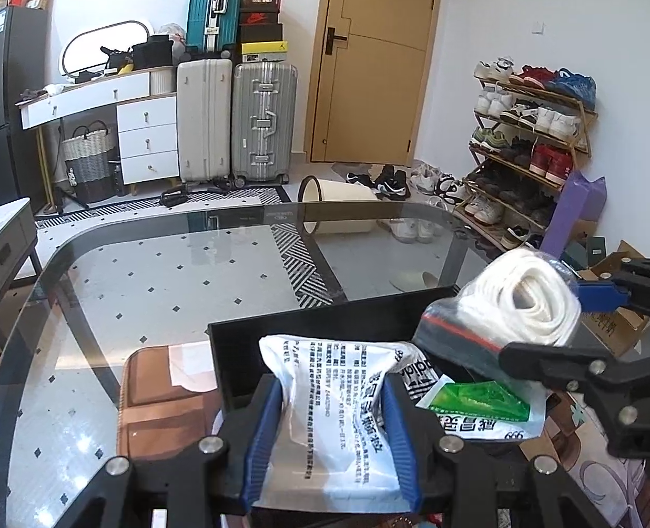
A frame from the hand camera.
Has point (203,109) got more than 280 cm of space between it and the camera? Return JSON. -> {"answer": false}
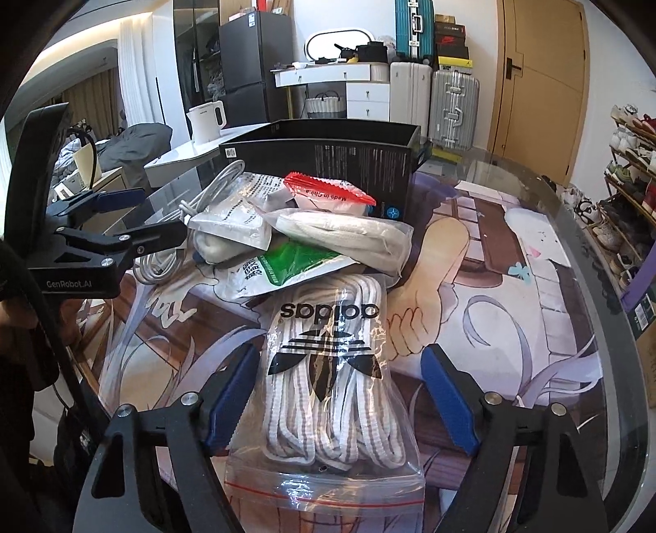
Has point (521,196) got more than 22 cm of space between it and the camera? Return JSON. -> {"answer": true}
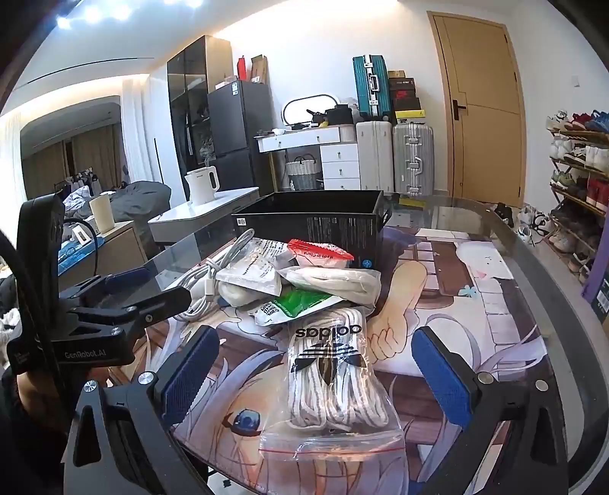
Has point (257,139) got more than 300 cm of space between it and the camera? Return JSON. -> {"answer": false}
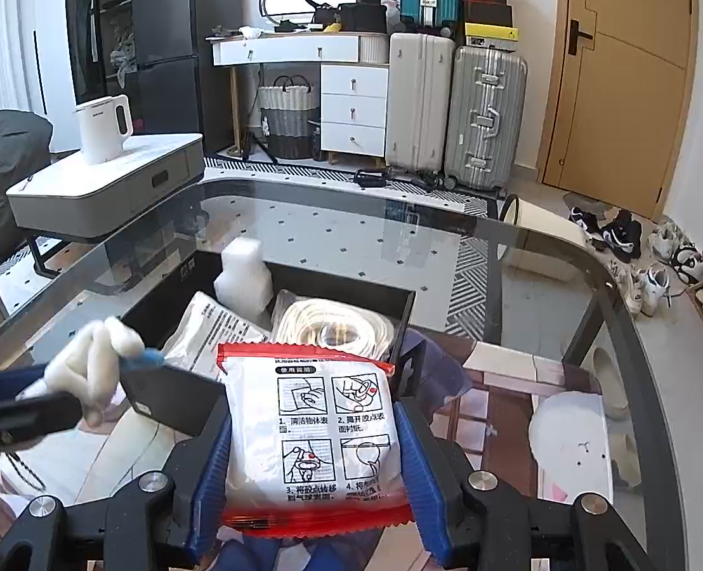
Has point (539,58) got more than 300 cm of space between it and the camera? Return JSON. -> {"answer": false}
